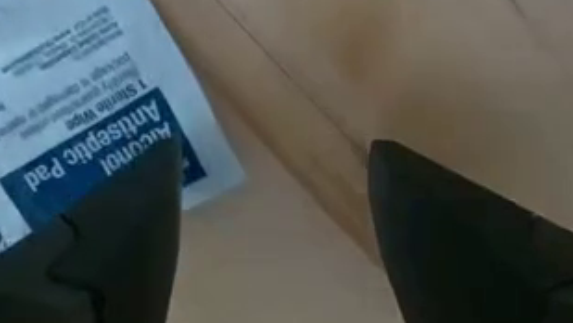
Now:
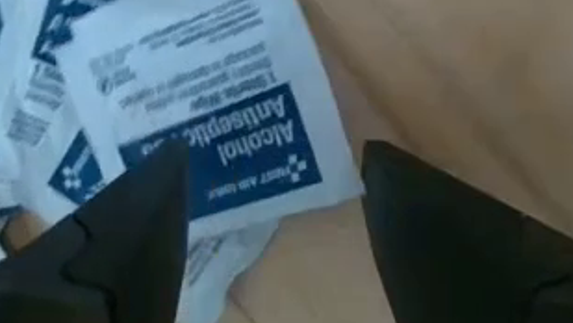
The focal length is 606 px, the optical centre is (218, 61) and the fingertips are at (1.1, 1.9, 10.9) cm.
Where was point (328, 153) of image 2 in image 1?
[207, 148]
